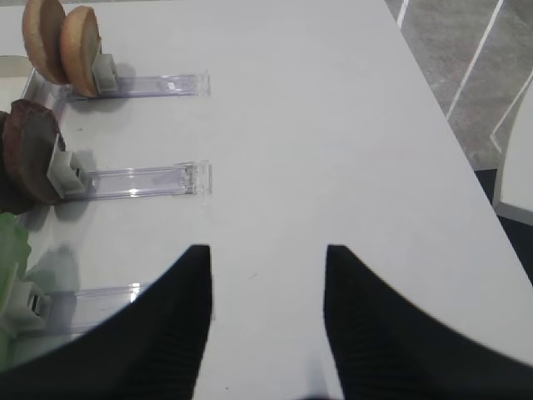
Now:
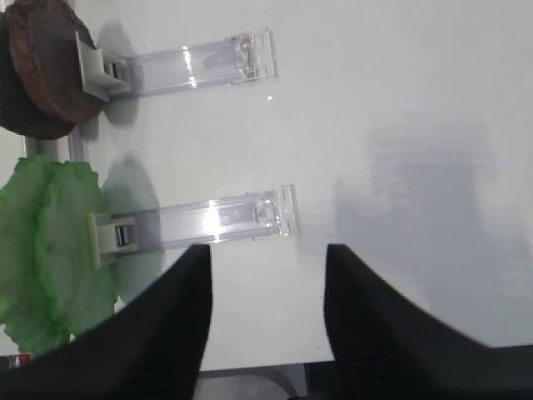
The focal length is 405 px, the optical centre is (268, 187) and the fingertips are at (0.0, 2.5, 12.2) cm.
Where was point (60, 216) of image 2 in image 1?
out of view
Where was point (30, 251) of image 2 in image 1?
out of view
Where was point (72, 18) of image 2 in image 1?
[56, 131]
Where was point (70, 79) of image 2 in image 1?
[40, 165]
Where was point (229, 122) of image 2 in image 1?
[165, 222]
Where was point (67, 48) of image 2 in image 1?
[46, 146]
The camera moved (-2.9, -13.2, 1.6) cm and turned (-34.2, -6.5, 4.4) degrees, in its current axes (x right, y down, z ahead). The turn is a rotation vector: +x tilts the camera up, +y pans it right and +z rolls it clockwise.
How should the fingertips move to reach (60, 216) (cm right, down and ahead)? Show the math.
In image 1: out of view, so can't triangulate
Estimated depth ≈ 24.9 cm
Right of the camera = (x - centre x) * depth / focal length = (60 - 268) * 24.9 / 405 = -12.8 cm
Down from the camera = (y - centre y) * depth / focal length = (216 - 187) * 24.9 / 405 = 1.8 cm
Offset = (right, down, depth) - fingertips = (-12.8, 1.8, 24.9) - (0.0, 2.5, 12.2) = (-12.8, -0.7, 12.7) cm
Between the fingers? no
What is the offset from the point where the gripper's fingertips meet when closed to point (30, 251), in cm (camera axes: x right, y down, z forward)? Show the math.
In image 1: out of view, so can't triangulate
Estimated depth ≈ 22.7 cm
Right of the camera = (x - centre x) * depth / focal length = (30 - 268) * 22.7 / 405 = -13.3 cm
Down from the camera = (y - centre y) * depth / focal length = (251 - 187) * 22.7 / 405 = 3.6 cm
Offset = (right, down, depth) - fingertips = (-13.3, 3.6, 22.7) - (0.0, 2.5, 12.2) = (-13.3, 1.1, 10.5) cm
Between the fingers? no
